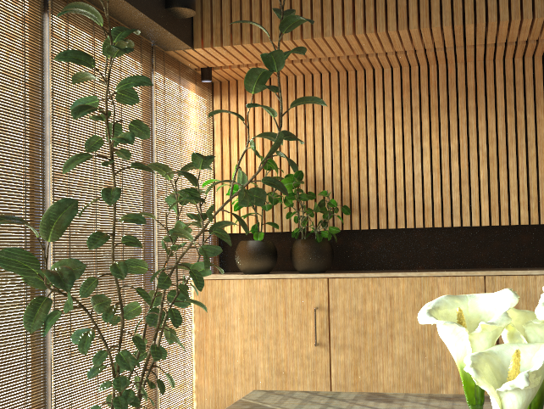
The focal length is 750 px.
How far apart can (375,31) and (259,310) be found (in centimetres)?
241

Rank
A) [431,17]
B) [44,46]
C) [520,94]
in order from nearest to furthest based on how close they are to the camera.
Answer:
1. [44,46]
2. [431,17]
3. [520,94]

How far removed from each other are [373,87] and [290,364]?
253cm

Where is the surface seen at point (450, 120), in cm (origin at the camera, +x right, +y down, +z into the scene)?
(155, -73, 651)

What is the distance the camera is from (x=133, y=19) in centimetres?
521

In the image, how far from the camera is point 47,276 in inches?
143

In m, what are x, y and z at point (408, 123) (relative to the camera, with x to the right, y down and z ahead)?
(1.20, -0.71, 6.60)

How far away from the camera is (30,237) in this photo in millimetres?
4121

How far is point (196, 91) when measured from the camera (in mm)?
6682

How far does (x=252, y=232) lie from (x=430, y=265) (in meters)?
1.62

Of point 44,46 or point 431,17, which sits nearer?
point 44,46

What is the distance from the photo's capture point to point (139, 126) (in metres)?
4.31

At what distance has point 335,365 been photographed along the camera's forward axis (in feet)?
19.8

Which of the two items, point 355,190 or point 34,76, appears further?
point 355,190

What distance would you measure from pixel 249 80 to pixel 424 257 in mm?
3114

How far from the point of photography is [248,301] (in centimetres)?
626

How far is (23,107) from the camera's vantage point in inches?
170

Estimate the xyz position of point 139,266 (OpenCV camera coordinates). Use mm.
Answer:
(-916, 431, 5215)

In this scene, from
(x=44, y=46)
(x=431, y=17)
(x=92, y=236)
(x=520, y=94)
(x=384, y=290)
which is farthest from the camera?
(x=520, y=94)

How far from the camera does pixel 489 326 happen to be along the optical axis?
2.65 feet

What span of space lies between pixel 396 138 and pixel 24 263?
377 cm

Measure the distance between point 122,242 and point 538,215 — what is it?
384 cm
